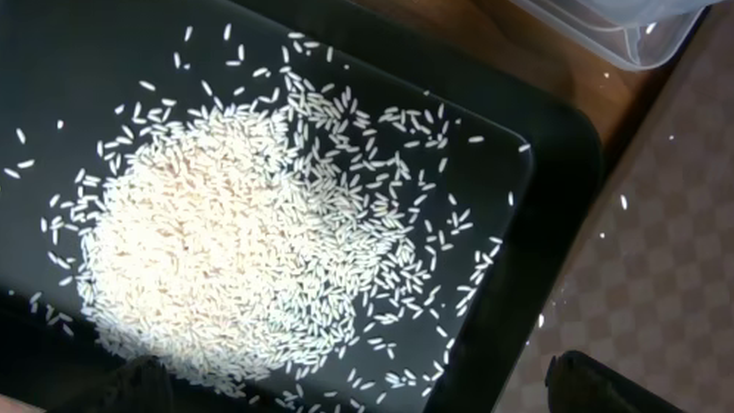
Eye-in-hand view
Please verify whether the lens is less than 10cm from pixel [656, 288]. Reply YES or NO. NO
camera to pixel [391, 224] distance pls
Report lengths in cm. about 22.2cm
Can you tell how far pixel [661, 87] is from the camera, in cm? about 22.9cm
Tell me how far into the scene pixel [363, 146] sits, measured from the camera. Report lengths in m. about 0.218m
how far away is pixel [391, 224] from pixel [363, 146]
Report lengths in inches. about 1.5in
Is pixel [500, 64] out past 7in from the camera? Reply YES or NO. YES
